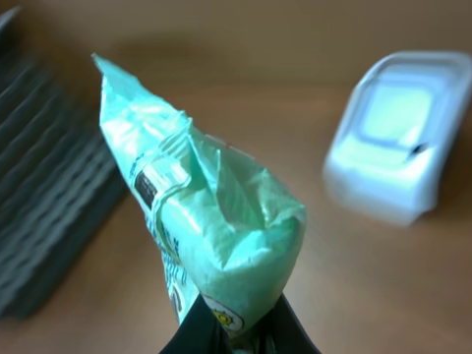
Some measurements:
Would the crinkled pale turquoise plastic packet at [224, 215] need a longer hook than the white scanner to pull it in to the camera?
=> no
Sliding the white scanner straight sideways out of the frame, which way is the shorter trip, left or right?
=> right
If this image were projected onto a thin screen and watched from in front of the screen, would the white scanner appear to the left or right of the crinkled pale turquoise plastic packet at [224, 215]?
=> right
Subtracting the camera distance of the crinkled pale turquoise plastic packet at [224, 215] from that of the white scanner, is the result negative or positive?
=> positive
